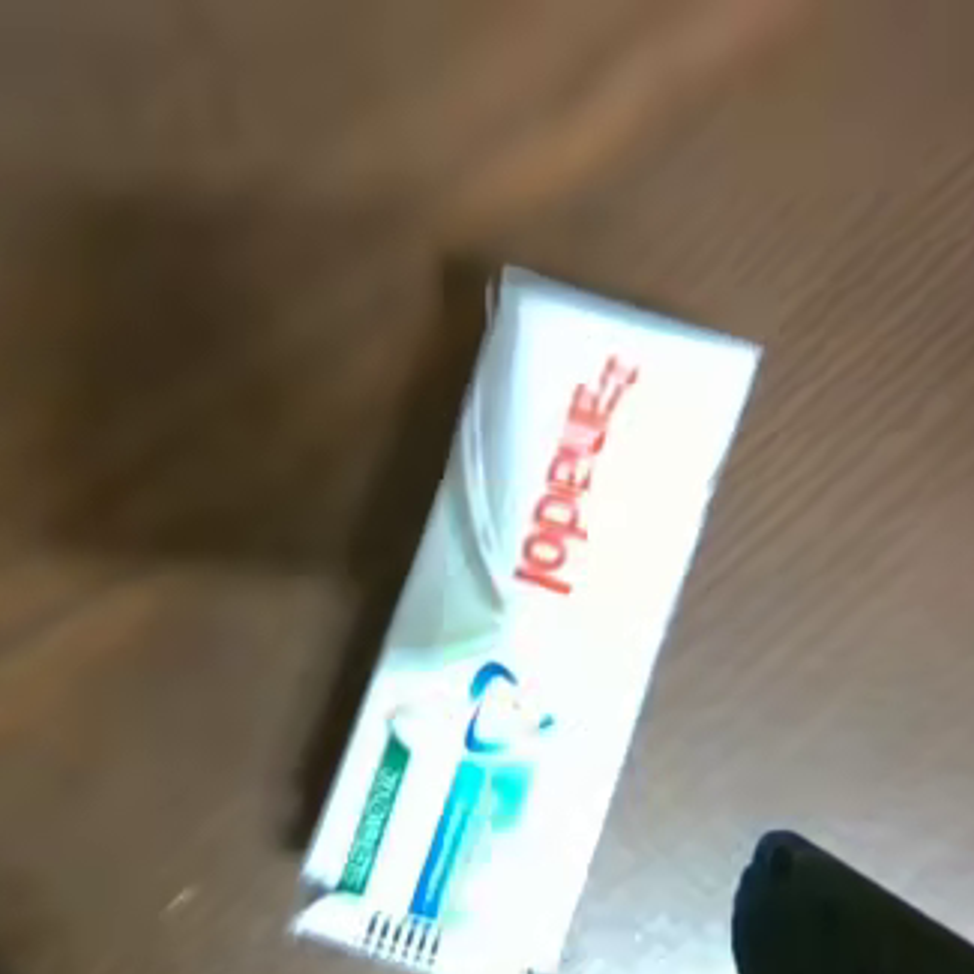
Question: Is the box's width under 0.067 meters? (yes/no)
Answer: yes

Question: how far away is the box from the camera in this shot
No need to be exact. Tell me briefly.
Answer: The z-distance from the camera to the box is 0.17 meters.

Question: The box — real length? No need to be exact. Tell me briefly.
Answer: At full length, the box measures close to 0.12 meters.

